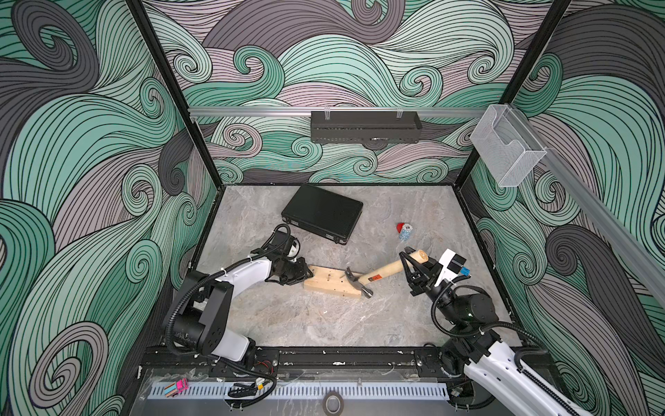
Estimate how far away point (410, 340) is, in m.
0.79
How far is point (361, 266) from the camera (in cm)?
96.3
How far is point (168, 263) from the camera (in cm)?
88.9
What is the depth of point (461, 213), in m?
1.12
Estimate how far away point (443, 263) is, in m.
0.56
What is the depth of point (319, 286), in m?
0.88
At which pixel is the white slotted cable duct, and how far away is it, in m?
(276, 393), 0.705 m
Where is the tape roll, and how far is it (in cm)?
(334, 400), 68.4 cm
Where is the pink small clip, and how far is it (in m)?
(182, 384), 0.694 m
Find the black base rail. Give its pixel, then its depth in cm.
(369, 363), 76.1 cm
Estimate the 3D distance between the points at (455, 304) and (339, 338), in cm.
39.1
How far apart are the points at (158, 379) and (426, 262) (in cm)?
81.8
